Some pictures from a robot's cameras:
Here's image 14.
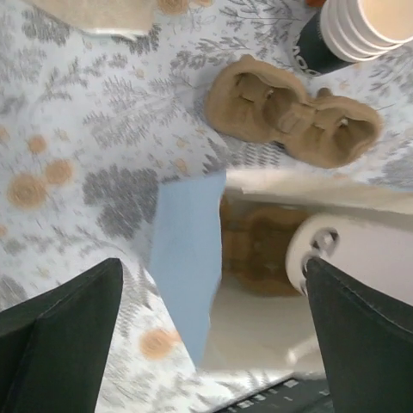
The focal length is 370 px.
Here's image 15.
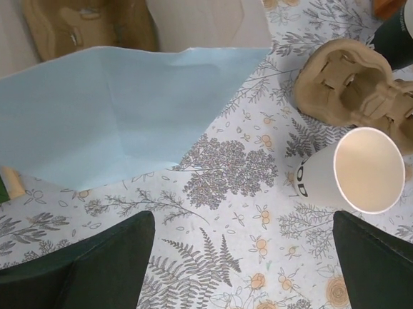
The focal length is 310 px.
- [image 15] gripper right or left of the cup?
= left
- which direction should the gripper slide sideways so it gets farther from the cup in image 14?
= left
